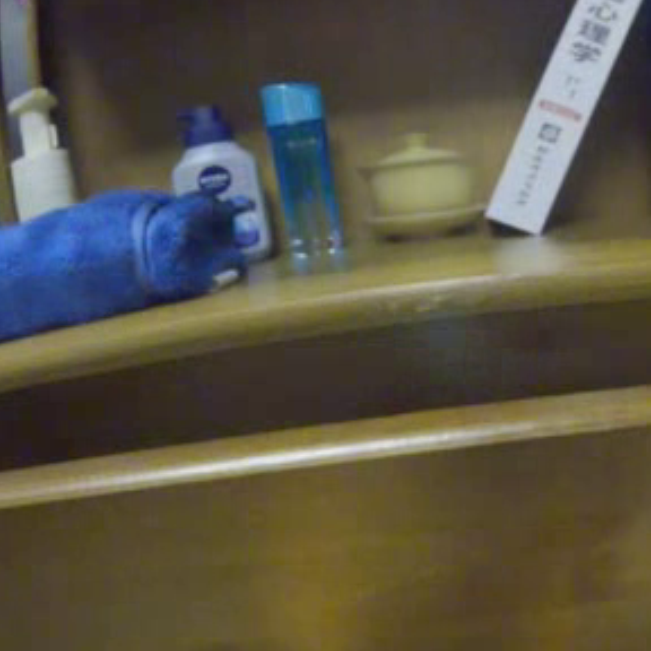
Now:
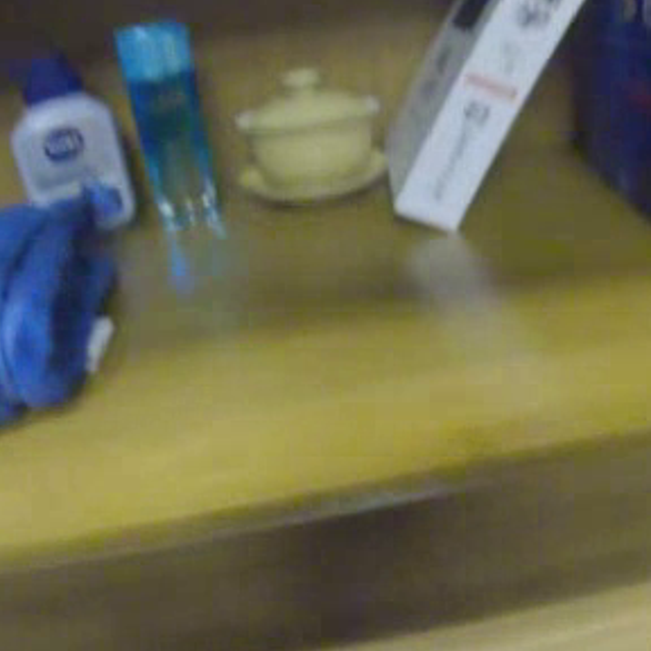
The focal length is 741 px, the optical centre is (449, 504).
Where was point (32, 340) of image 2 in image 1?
[170, 233]
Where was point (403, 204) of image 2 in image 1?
[492, 212]
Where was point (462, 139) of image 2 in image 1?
[538, 154]
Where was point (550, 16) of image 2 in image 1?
[600, 51]
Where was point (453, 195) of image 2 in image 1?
[534, 201]
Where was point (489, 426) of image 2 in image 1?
[539, 275]
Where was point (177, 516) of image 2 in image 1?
[255, 318]
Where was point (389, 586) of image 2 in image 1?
hidden
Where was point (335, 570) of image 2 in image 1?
hidden
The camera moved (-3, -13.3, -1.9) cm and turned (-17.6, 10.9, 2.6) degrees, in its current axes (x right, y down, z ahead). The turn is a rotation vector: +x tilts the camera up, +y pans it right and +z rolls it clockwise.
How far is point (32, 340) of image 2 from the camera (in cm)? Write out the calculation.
Same point in image 1: (170, 233)
Lens distortion: too large to triangulate
Estimated depth ≈ 22.0 cm
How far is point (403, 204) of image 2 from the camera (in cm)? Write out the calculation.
Same point in image 1: (492, 212)
Lens distortion: too large to triangulate
Estimated depth ≈ 32.9 cm
